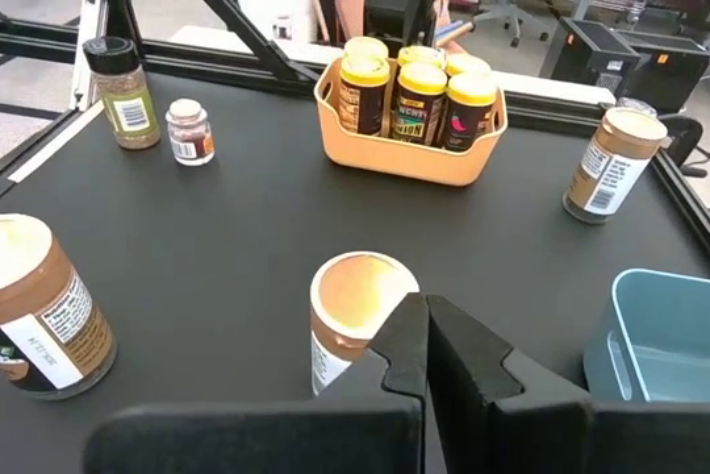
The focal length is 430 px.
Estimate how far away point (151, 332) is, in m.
0.312
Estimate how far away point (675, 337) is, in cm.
34.2
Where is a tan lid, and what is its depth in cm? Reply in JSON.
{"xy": [362, 283], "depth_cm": 22.8}
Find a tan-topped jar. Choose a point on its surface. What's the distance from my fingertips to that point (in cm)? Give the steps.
Where the fingertips would meet: pixel (427, 310), depth: about 10.9 cm
Tan-topped jar: pixel (630, 133), depth: about 39.8 cm
Forward = object depth - fingertip depth = 39.8 - 10.9 = 28.9 cm
Right of the fingertips: about 22.0 cm
Down from the fingertips: about -11.7 cm
Total distance = sqrt(forward^2 + right^2 + down^2) = sqrt(28.9^2 + 22.0^2 + (-11.7)^2) = 38.2 cm
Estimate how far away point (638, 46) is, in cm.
207.3
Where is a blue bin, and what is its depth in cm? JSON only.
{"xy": [697, 341], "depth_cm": 34.1}
